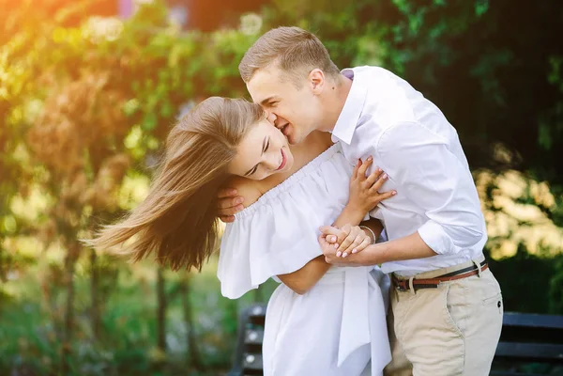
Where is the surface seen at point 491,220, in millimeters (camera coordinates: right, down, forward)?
(1252, 193, 4000)

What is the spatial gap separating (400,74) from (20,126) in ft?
8.18

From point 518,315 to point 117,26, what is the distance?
2843mm

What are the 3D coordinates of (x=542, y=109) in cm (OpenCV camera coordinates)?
(156, -47, 399)

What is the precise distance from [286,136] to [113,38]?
223 centimetres

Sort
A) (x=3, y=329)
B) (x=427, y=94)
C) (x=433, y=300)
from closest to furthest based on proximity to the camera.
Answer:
(x=433, y=300), (x=427, y=94), (x=3, y=329)

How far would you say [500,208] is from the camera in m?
4.00

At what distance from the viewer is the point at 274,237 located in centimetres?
235

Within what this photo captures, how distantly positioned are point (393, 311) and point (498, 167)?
79.4 inches

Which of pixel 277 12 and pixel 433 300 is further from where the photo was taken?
pixel 277 12

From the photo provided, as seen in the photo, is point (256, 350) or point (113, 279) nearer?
point (256, 350)

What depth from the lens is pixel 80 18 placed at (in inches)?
173

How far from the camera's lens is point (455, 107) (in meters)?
4.06

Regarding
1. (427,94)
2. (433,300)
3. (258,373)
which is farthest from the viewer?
(427,94)

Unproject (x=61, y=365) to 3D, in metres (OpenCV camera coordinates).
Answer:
(-1.46, 1.18, 4.45)

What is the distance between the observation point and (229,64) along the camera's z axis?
13.3ft

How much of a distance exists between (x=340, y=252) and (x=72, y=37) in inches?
108

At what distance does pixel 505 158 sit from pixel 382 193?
7.28ft

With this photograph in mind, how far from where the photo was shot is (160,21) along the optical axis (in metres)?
4.19

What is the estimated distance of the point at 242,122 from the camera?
7.41 feet

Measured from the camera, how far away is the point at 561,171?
4.03 metres

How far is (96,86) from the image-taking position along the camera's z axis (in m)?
4.12

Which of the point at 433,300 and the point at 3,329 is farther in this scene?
the point at 3,329
